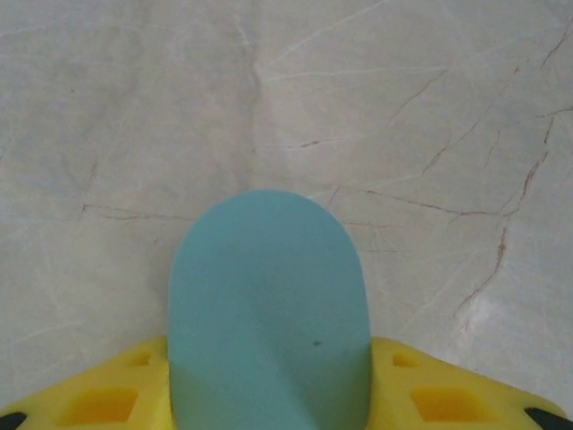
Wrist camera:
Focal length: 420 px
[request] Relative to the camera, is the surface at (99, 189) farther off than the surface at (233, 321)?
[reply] Yes
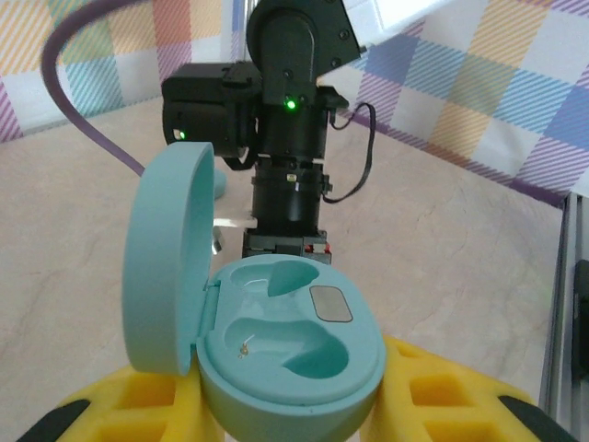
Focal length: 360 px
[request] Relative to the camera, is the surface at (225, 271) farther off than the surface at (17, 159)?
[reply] No
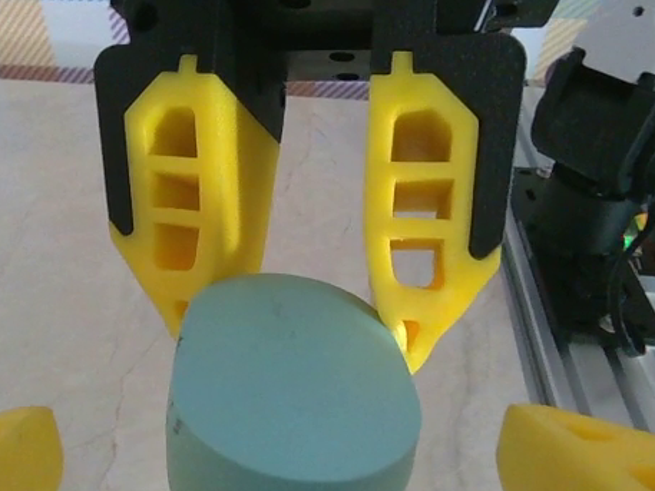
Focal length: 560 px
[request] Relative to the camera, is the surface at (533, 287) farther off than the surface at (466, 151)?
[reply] Yes
